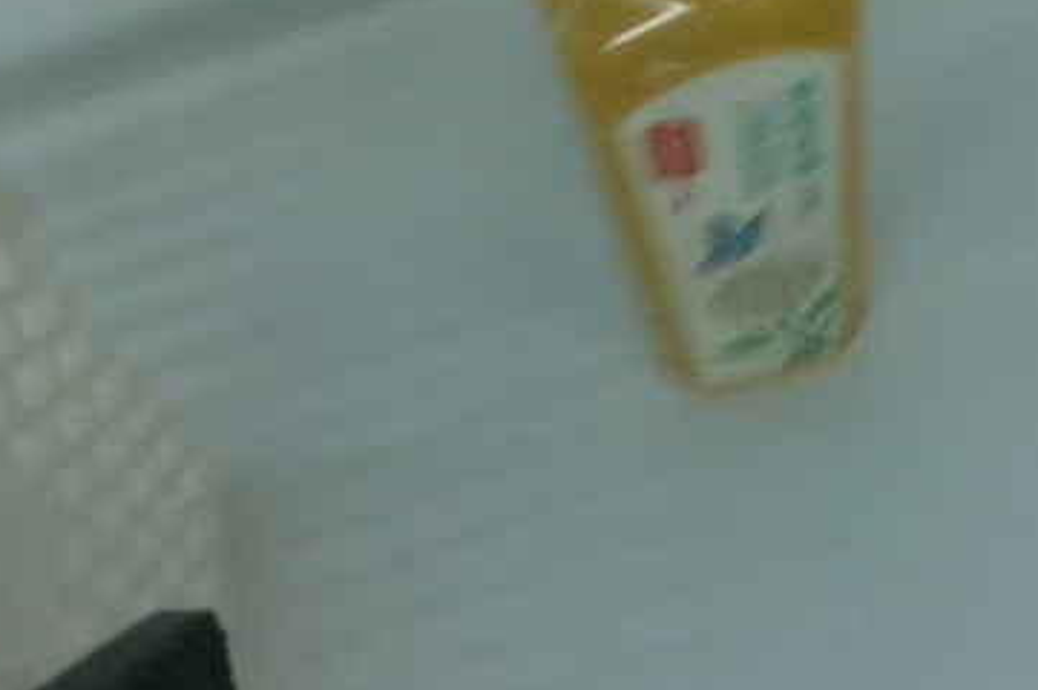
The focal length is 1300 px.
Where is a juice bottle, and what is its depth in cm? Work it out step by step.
Pixel: (720, 136)
Opposite edges: (585, 121), (861, 115)
Size in pixels = √((861 - 585)² + (121 - 115)²) = 276 px
Physical size ≈ 5.5 cm
Depth = focal length · physical size / size in pixels = 1300 · 5.5 / 276 = 25.9 cm
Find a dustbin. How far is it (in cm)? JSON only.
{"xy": [44, 449], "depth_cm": 24.7}
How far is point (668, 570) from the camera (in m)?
0.33
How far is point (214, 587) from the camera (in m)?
0.33
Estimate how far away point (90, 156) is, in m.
0.43
